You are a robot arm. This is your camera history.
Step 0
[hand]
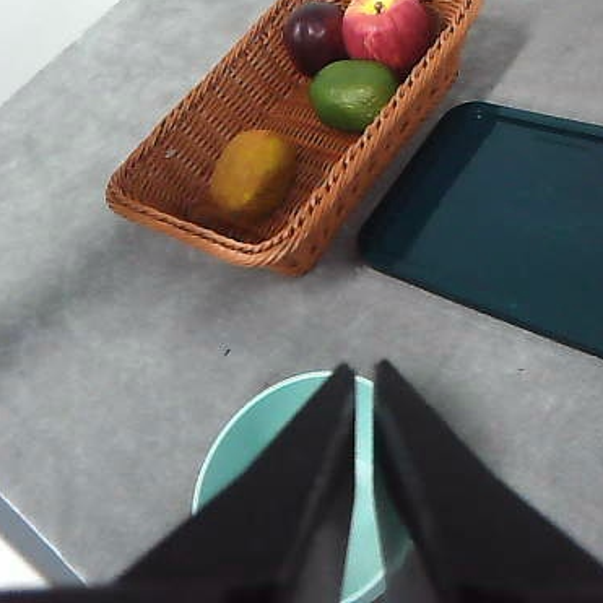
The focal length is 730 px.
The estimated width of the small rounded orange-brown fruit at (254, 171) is five centimetres.
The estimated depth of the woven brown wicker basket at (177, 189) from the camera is fifty-nine centimetres.
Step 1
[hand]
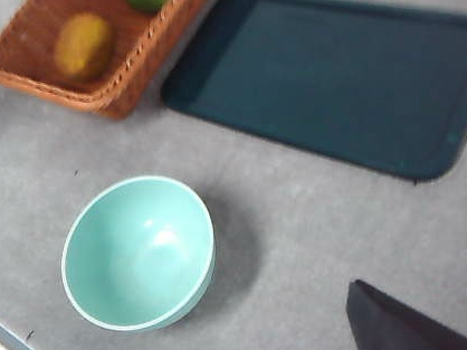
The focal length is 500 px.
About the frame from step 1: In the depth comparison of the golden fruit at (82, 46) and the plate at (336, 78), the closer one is the plate.
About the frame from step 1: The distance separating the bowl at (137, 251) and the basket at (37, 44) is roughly twenty-nine centimetres.
